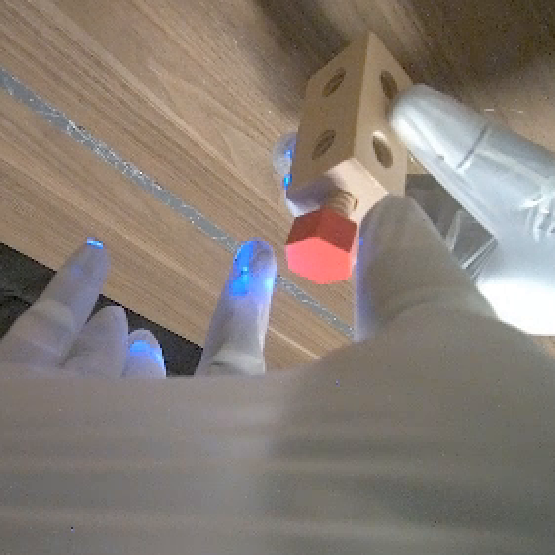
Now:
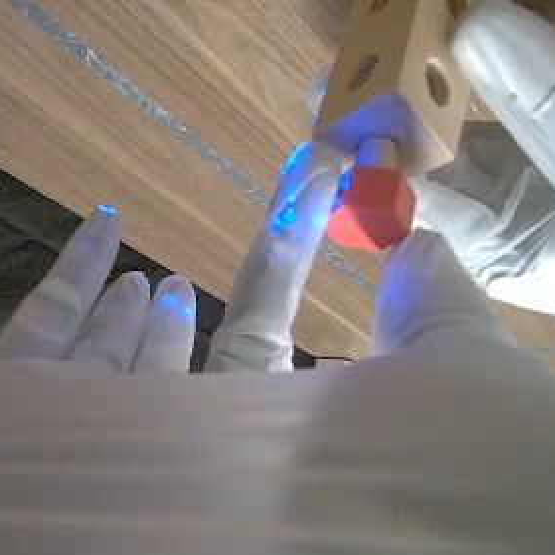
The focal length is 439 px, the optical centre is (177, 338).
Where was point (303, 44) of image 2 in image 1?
[262, 112]
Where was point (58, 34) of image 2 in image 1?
[41, 109]
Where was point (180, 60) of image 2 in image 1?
[154, 128]
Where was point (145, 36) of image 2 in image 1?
[121, 109]
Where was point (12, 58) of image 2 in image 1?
out of view
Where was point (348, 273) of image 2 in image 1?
[316, 310]
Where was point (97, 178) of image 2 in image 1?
[75, 235]
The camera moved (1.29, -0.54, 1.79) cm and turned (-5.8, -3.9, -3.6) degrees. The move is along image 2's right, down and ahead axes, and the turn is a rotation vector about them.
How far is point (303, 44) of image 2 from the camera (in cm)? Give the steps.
Same point in image 1: (262, 112)
Lens distortion: small, but non-square pixels can throw off triangulation
Depth by eye ≈ 26.9 cm
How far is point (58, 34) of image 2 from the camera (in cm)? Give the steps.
Same point in image 1: (41, 109)
Lens distortion: small, but non-square pixels can throw off triangulation
Depth by eye ≈ 31.5 cm
